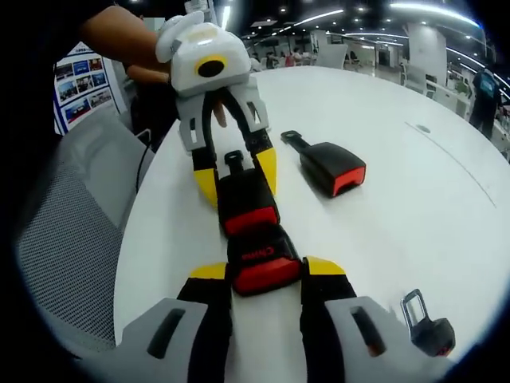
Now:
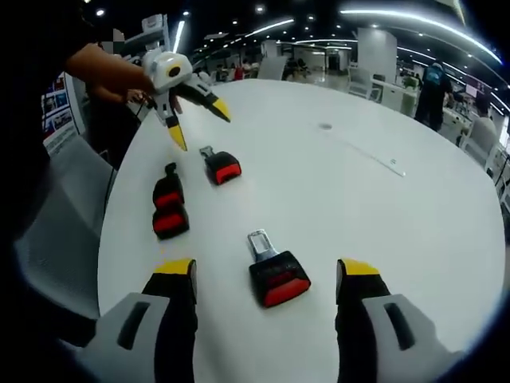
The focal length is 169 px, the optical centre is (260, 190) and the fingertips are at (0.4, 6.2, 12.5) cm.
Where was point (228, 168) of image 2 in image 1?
[353, 173]
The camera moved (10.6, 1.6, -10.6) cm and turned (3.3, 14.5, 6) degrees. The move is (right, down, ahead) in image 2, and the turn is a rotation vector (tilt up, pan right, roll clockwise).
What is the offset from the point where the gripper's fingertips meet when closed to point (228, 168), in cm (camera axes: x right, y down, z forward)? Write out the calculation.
Match in image 1: (353, 173)
Lens distortion: too large to triangulate
Estimated depth ≈ 27.6 cm
Right of the camera = (x - centre x) × depth / focal length = (228 - 260) × 27.6 / 169 = -5.2 cm
Down from the camera = (y - centre y) × depth / focal length = (168 - 190) × 27.6 / 169 = -3.6 cm
Offset = (right, down, depth) - fingertips = (-5.2, -3.6, 27.6) - (0.4, 6.2, 12.5) = (-5.6, -9.8, 15.1) cm
Between the fingers? no
